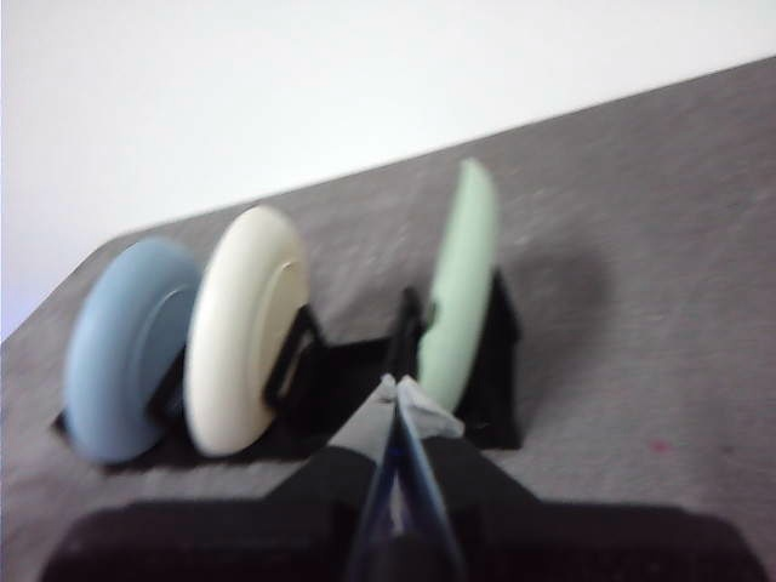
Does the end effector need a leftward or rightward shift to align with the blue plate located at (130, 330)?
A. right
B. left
B
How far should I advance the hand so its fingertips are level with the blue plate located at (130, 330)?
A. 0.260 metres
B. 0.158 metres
A
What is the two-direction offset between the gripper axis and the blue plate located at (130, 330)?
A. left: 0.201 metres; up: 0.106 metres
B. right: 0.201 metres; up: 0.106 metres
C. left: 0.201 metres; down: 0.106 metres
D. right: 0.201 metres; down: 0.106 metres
C
